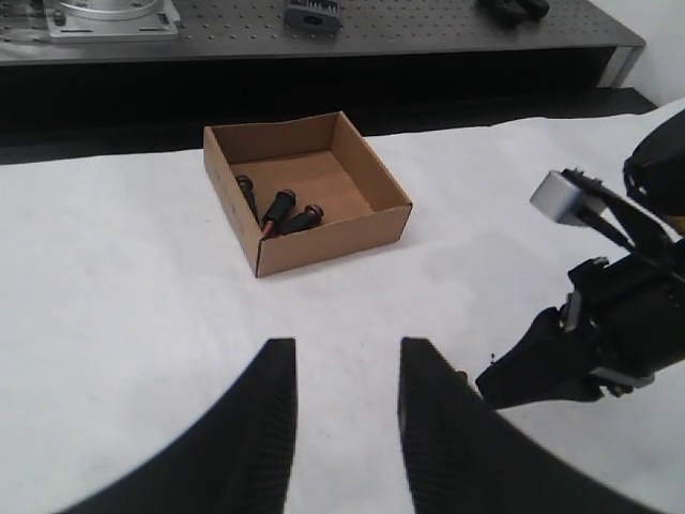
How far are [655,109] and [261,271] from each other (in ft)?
2.243

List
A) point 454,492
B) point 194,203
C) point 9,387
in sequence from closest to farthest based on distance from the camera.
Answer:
point 454,492 → point 9,387 → point 194,203

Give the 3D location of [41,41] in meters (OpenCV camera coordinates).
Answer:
(-0.293, -0.187, 0.518)

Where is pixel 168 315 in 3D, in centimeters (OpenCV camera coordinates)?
(-13.4, 6.2, 40.7)

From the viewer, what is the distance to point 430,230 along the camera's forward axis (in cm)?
53.0

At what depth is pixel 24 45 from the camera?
0.509 meters

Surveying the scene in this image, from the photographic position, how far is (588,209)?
29.0 cm

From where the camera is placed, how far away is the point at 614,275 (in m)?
0.287

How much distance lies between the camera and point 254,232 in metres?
0.424

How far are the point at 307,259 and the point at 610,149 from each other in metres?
0.472

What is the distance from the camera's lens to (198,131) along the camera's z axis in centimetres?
57.8

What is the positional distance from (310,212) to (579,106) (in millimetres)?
511

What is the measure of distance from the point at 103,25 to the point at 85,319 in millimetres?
320

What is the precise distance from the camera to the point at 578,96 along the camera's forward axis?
80.9cm

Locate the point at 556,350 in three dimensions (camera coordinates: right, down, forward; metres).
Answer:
(0.120, 0.066, 0.300)

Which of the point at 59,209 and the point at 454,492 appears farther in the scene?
the point at 59,209

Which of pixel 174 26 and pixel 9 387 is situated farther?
pixel 174 26

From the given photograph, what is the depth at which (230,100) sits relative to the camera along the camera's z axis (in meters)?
0.605

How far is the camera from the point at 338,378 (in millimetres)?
400

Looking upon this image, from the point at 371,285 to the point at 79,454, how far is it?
0.820 ft

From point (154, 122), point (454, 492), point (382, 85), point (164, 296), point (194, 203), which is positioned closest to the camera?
point (454, 492)

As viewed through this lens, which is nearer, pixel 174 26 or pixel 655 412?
pixel 655 412

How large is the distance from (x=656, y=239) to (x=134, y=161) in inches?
17.31
